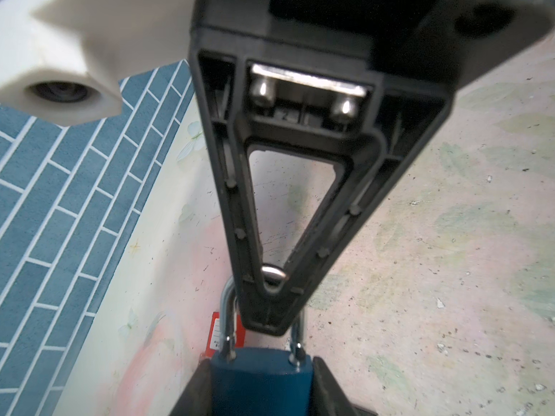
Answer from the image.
Q1. whether the point at 316,75 is farther from the viewer than the point at 514,165
(Y/N)
A1. N

Q2. I'd like the distance from the camera to the point at 239,182. Report lengths in millimeters.
A2. ~73 millimetres

Q3. Roughly how far is the point at 409,233 from the point at 243,197 in the actual scene? Report lengths in millimeters.
A3. ~215 millimetres

Q4. Tell me the distance between the point at 316,75 and the point at 239,182. Report lengths in millimeters.
A4. ~33 millimetres

Q5. does the point at 148,18 exceed 200 millimetres in distance from the camera
(Y/N)
A5. N

